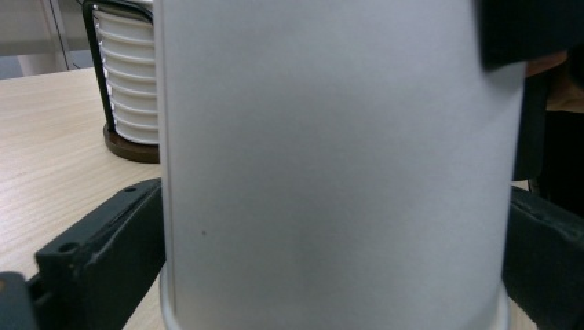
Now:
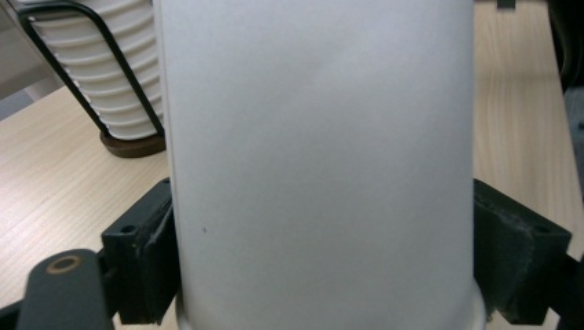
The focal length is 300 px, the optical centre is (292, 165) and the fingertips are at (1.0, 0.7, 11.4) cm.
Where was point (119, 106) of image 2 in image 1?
[139, 108]
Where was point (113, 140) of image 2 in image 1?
[116, 137]
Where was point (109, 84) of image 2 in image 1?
[140, 86]
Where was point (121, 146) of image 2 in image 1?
[123, 145]
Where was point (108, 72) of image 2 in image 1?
[145, 75]
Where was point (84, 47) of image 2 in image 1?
[133, 47]
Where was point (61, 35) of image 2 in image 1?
[116, 29]
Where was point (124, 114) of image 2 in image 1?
[140, 117]
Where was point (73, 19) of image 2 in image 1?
[136, 21]
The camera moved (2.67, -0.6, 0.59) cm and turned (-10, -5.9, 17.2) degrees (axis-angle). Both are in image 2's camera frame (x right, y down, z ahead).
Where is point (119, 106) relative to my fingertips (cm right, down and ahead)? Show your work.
Match in image 1: (139, 108)
Lens distortion: small
Without the rotation = (139, 108) rotated by (10, 5.9, -17.2) degrees = (154, 100)
Parallax in x = 154 − 119 = 35 px
Pixels from centre = 154 − 292 = -138 px
Depth = (focal length × move right − pixels from centre × move ahead) ÷ parallax = (300 × 2.67 − (-138) × 0.59) ÷ 35 = (801 − (-81.42)) ÷ 35 = 882.42 ÷ 35 = 25.2 cm
Right of the camera ≈ -14.7 cm
Down from the camera ≈ -5.0 cm
Offset = (right, down, depth) − fingertips = (-14.7, -5.0, 25.2) − (1.0, 0.7, 11.4) = (-15.7, -5.7, 13.8) cm
Is that point where the fingertips would close? no
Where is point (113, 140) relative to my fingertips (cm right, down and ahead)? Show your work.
Match in image 1: (116, 137)
Lens distortion: small
Without the rotation = (116, 137) rotated by (10, 5.9, -17.2) degrees = (145, 134)
Parallax in x = 145 − 113 = 32 px
Pixels from centre = 145 − 292 = -147 px
Depth = (focal length × move right − pixels from centre × move ahead) ÷ parallax = (300 × 2.67 − (-147) × 0.59) ÷ 32 = (801 − (-86.73)) ÷ 32 = 887.73 ÷ 32 = 27.7 cm
Right of the camera = (x − centre x) × depth ÷ focal length = (113 − 292) × 27.7 ÷ 300 = -16.5 cm
Down from the camera = (y − centre y) × depth ÷ focal length = (140 − 165) × 27.7 ÷ 300 = -2.3 cm
Offset = (right, down, depth) − fingertips = (-16.5, -2.3, 27.7) − (1.0, 0.7, 11.4) = (-17.5, -3.0, 16.3) cm
Is that point where the fingertips would close? no
